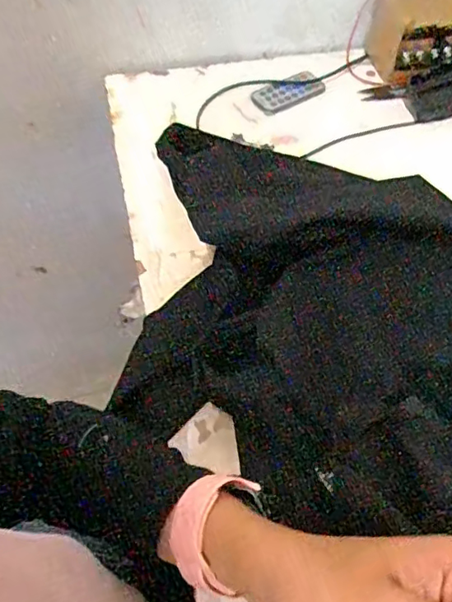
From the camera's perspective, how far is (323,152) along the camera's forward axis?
57.0cm

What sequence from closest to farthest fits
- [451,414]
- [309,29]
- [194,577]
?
[194,577] → [451,414] → [309,29]

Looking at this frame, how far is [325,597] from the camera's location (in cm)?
19.9

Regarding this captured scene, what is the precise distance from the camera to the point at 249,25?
0.626 meters

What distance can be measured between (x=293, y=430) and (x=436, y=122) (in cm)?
38.0

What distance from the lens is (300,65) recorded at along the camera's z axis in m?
0.611

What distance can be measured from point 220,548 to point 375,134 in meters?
0.475

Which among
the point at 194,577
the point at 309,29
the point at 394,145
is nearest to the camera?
the point at 194,577

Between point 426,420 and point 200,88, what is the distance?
1.437ft

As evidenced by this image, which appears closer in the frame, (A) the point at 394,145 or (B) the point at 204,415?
(B) the point at 204,415

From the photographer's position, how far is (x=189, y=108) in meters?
0.626

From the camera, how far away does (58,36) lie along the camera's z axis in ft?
2.160

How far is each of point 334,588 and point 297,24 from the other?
23.96 inches

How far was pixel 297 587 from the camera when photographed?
210mm

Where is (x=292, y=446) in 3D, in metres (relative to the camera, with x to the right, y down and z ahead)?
(0.055, 0.119, 0.424)

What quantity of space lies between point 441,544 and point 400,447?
23.5 centimetres

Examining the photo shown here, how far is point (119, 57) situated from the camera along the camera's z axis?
71.0 centimetres

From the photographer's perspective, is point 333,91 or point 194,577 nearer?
point 194,577

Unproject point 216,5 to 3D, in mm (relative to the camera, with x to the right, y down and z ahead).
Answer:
(-6, -316, 603)

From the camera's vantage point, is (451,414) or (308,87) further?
(308,87)

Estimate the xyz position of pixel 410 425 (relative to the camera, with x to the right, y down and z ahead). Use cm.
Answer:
(15.2, 10.3, 41.9)

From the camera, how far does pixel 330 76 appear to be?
614 mm

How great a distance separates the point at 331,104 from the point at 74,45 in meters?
0.318
